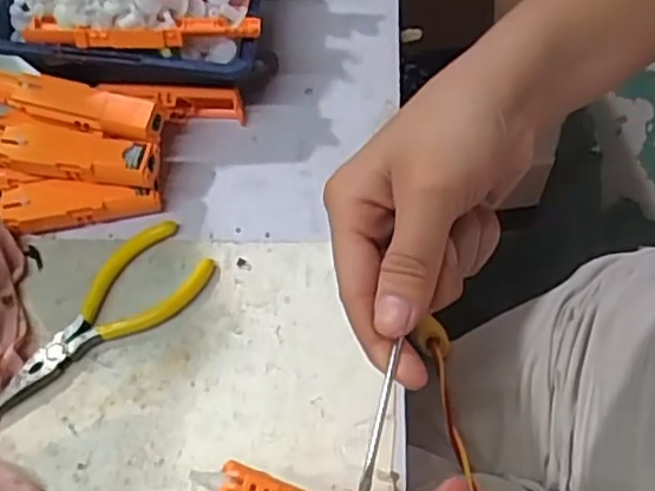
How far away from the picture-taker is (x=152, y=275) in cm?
37.5

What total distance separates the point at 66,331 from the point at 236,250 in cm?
9.3

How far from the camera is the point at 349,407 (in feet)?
1.099

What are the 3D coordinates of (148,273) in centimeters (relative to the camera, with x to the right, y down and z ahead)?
(-9.3, 1.4, 37.6)

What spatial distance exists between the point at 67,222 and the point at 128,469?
0.134 meters

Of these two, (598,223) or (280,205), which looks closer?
(280,205)

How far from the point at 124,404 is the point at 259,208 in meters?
0.121

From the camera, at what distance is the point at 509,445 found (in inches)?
17.68

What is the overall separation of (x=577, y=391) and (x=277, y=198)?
0.685ft

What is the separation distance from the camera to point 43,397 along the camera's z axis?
0.348 m

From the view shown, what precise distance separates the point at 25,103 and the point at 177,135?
82 mm

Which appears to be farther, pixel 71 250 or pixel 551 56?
pixel 71 250

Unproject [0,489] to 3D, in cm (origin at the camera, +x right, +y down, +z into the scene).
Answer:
(-14.5, 10.8, 32.0)

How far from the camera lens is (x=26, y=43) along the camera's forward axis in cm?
36.8

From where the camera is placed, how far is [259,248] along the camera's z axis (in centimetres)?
37.8

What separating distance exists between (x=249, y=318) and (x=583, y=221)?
85.8 cm

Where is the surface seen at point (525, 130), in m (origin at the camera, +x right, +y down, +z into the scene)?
(0.077, -0.045, 0.283)

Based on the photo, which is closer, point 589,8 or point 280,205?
point 589,8

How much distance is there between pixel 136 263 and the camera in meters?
0.378

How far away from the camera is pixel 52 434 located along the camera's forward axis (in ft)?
1.114

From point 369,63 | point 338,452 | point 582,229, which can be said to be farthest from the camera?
point 582,229

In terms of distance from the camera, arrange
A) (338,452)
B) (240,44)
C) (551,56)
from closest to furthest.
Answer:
(551,56) < (338,452) < (240,44)

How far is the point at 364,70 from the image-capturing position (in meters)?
0.424
